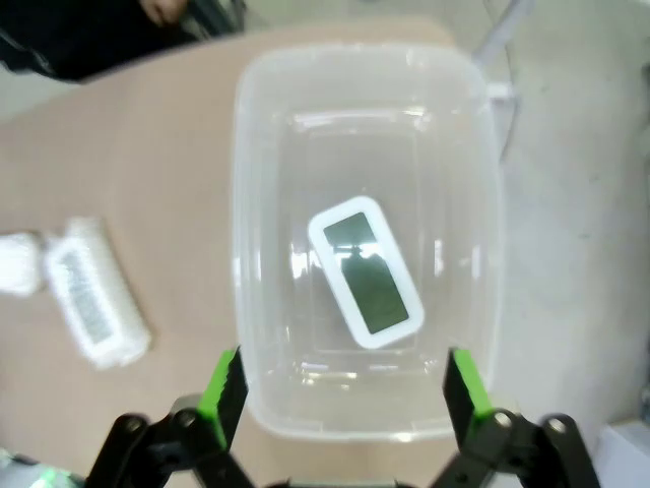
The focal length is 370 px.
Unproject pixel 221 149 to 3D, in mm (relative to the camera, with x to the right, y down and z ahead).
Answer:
(-113, -112, 382)

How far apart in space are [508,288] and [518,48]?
0.997 metres

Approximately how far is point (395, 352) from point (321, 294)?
0.336 feet

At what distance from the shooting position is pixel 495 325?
0.279 metres

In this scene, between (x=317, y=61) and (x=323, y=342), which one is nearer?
(x=317, y=61)

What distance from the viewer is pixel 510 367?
4.226 feet

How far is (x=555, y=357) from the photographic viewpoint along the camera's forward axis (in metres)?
1.271

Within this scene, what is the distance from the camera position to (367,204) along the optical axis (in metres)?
0.328

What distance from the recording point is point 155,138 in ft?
1.268

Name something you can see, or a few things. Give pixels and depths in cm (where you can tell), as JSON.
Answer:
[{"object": "bare clock", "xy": [366, 268], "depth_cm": 33.1}, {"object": "clear plastic tub", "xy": [241, 203]}]

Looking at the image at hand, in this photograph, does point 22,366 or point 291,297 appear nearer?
point 291,297

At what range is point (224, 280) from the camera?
39.0 cm

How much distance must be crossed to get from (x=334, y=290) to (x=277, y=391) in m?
0.112

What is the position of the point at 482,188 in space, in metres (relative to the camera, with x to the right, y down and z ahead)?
(0.130, -0.052, 0.281)

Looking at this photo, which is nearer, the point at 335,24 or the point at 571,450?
the point at 571,450

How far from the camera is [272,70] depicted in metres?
0.280

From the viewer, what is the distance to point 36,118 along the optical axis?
0.397 metres

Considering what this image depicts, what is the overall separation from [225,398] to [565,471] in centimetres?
10.3
